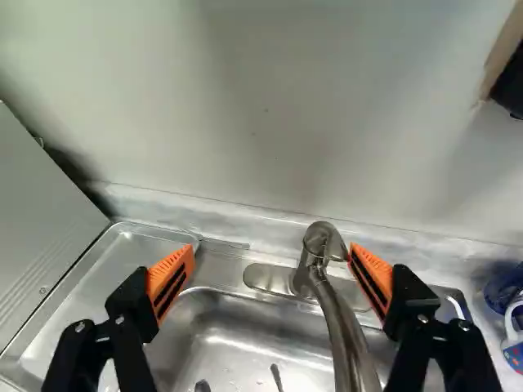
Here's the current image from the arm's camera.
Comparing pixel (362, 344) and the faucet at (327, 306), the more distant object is the faucet at (327, 306).
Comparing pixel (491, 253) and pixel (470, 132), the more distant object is pixel (491, 253).
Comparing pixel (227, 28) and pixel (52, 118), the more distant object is pixel (52, 118).
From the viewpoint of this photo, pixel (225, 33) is 0.215 m away.
